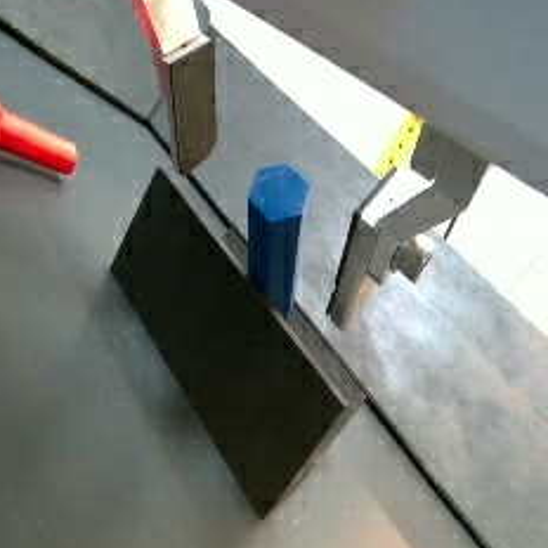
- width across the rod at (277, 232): 1.9 centimetres.
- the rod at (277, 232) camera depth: 13.2 centimetres.
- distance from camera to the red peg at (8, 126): 18.3 centimetres.
